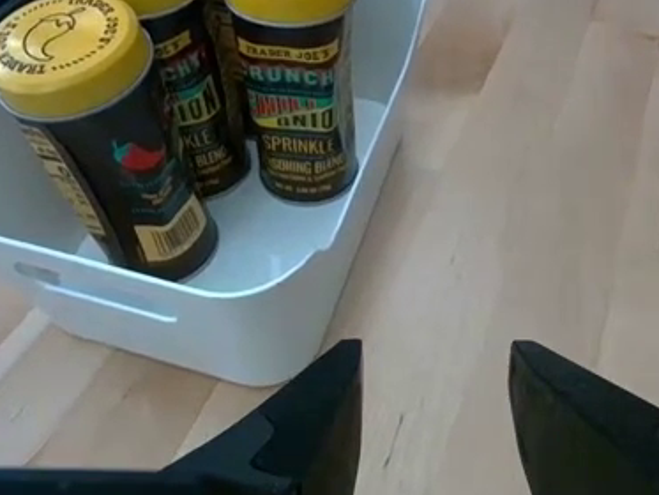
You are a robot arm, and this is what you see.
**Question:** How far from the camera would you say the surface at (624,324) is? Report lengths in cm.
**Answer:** Roughly 24 cm.

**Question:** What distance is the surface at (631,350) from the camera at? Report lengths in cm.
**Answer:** Roughly 23 cm.

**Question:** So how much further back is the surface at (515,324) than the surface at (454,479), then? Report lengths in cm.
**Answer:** Roughly 4 cm.

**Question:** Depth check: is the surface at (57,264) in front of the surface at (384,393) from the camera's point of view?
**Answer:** Yes.

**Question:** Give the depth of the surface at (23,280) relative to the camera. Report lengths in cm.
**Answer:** Roughly 20 cm.

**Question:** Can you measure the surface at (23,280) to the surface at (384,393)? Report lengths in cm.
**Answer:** Roughly 14 cm.

